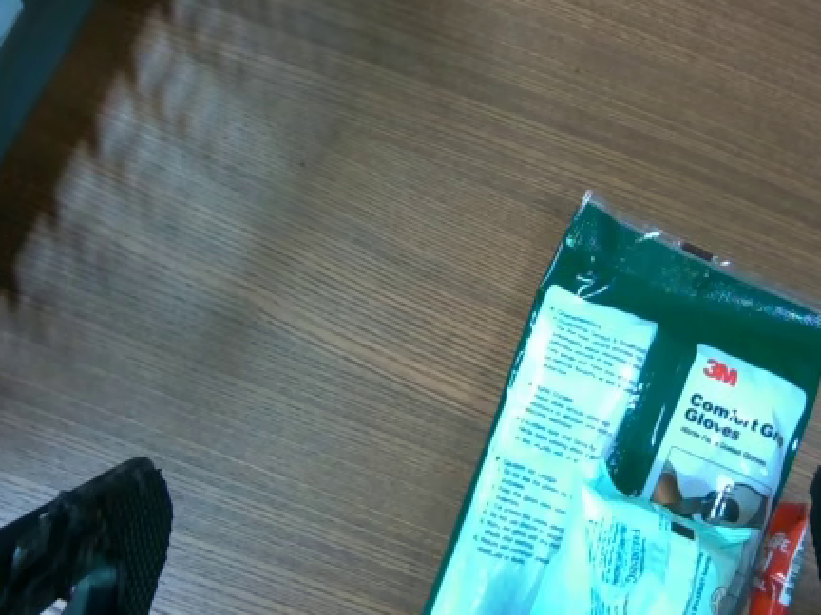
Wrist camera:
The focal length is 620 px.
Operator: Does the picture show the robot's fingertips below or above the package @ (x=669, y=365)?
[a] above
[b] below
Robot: [b]
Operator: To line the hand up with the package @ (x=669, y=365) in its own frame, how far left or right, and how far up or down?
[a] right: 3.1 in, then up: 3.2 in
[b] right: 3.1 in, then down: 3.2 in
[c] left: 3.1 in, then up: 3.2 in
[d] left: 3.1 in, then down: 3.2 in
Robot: [b]
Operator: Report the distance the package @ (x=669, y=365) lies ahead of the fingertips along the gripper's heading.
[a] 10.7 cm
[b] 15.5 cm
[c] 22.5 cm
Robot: [b]
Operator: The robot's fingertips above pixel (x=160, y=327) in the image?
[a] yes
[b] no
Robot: [b]
